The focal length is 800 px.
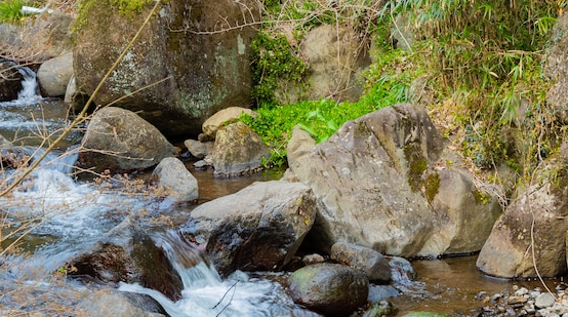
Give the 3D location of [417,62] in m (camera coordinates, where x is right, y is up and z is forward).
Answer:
(1.78, 1.28, 10.70)

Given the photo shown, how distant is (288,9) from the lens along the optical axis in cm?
1346

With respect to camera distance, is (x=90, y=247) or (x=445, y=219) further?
(x=445, y=219)

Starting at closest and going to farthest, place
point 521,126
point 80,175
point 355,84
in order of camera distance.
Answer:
point 521,126 → point 80,175 → point 355,84

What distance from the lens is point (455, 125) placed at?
9413 millimetres

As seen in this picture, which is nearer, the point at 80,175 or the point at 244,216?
the point at 244,216

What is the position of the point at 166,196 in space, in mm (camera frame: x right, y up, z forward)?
(-1392, -452, 9499)

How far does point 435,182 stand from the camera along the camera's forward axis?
8.75 meters

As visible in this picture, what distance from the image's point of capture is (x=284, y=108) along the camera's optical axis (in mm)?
12542

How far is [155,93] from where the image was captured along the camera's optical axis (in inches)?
459

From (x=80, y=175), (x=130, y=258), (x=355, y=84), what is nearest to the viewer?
(x=130, y=258)

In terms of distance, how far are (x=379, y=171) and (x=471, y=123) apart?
4.20ft

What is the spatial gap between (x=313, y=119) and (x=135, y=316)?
6.61 metres

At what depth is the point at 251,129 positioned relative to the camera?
11729mm

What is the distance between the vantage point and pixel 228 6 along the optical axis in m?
12.6

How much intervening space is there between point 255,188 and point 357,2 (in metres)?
5.02

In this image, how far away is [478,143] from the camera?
29.8 ft

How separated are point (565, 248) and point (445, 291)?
122 centimetres

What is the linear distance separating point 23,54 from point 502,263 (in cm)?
633

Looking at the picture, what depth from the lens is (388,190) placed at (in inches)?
343

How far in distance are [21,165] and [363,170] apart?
4.83 m

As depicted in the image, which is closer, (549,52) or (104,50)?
(549,52)

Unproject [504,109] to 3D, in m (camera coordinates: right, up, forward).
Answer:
(2.36, 0.52, 8.55)
